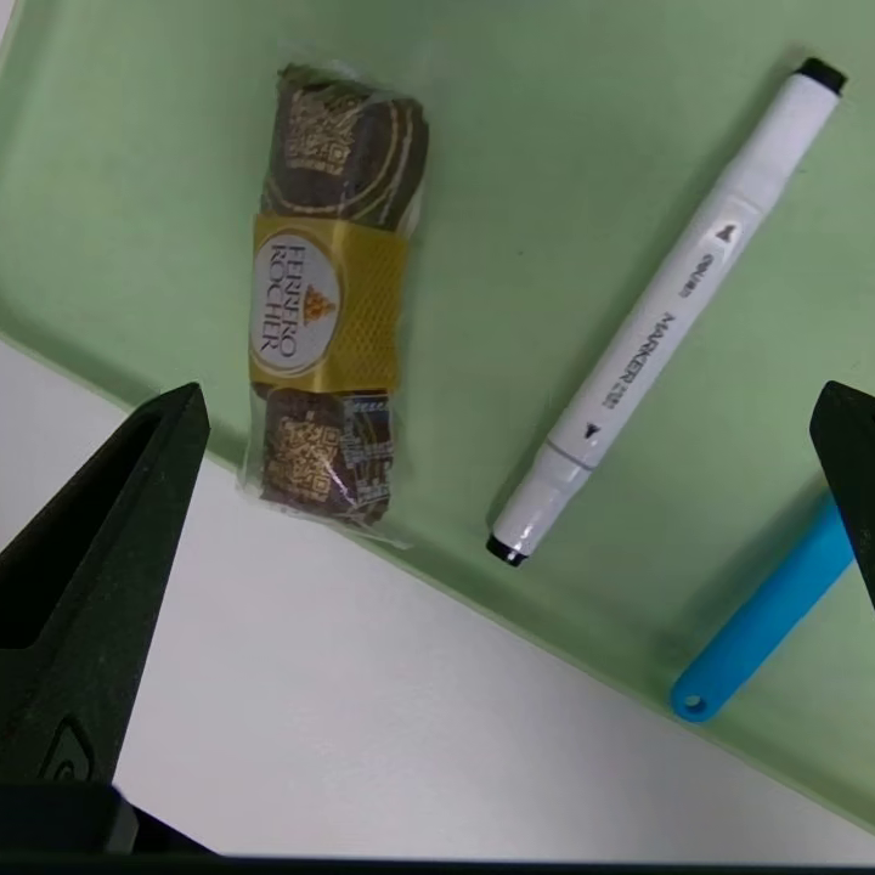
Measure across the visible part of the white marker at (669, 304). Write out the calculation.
Physical size ≈ 15.2 cm
Endpoints: (499, 557), (830, 68)
Size in the image = √((830 - 499)² + (557 - 68)²) = 590 px
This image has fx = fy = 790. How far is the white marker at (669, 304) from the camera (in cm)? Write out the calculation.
Distance = focal length × physical size / size in the image = 790 × 15.2 / 590 = 20.4 cm
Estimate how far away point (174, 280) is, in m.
0.240
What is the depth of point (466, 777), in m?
0.264
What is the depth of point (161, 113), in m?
0.230
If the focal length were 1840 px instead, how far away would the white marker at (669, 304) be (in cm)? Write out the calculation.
Distance = focal length × physical size / size in the image = 1840 × 15.2 / 590 = 47.4 cm
